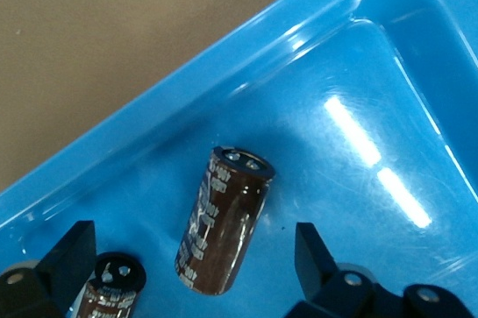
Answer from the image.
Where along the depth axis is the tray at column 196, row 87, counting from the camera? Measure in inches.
5.1
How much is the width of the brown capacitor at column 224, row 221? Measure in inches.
1.1
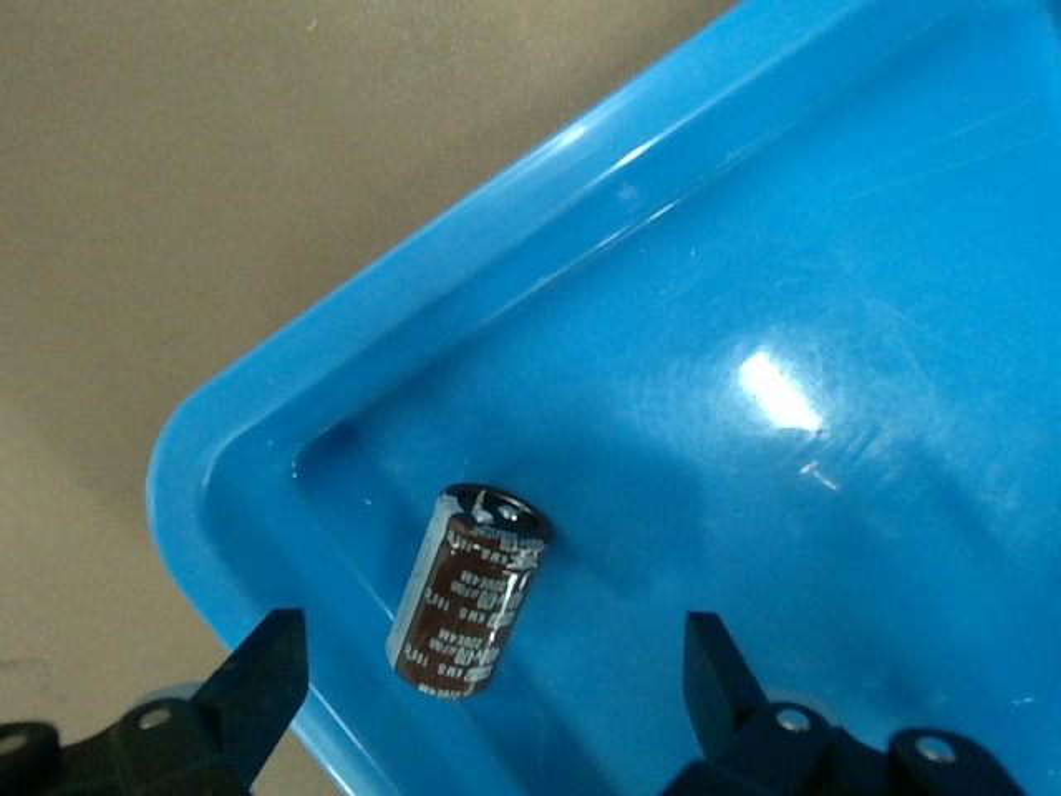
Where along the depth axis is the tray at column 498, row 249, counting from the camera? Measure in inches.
5.2
